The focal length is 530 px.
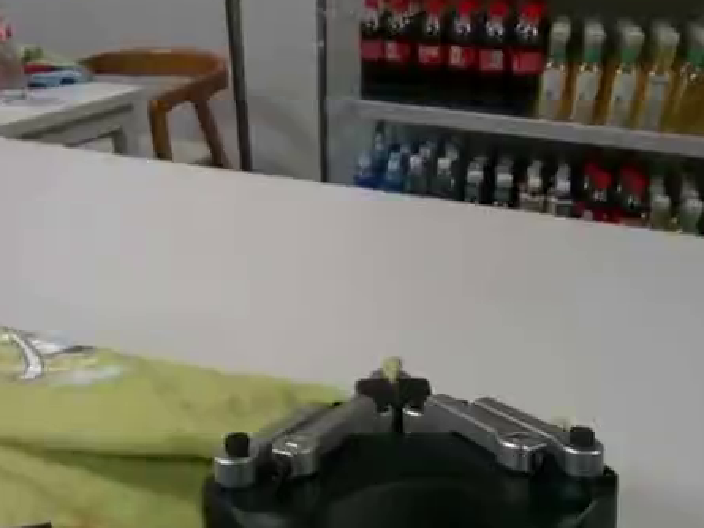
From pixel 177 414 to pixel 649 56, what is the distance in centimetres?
118.9

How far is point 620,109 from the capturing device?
1124mm

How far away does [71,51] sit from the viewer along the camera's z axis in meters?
2.305

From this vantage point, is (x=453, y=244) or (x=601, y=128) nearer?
(x=453, y=244)

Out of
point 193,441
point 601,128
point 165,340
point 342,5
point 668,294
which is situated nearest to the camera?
point 193,441

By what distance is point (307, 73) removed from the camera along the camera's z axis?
1.944m

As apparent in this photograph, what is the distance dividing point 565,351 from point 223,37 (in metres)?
1.989

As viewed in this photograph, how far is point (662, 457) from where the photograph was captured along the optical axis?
0.271 m

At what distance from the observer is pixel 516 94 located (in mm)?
1215

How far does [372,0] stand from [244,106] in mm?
927

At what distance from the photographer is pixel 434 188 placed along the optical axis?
1.351 metres

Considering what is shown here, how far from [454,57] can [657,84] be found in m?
0.438

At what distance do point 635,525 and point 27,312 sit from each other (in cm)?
41.7

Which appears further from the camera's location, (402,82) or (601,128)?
(402,82)

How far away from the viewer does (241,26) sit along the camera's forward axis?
1.965 m

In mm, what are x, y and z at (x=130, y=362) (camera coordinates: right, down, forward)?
(-143, 64, 345)

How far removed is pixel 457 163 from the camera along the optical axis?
4.461 feet

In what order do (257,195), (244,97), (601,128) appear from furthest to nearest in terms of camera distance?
(244,97) → (601,128) → (257,195)

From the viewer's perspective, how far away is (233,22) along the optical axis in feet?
6.404

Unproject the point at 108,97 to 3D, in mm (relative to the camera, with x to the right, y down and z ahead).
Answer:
(-476, -326, 1056)

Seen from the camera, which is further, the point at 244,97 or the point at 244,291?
the point at 244,97

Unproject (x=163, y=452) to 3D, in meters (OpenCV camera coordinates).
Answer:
(-0.099, 0.100, 0.279)

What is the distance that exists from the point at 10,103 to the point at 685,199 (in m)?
1.425
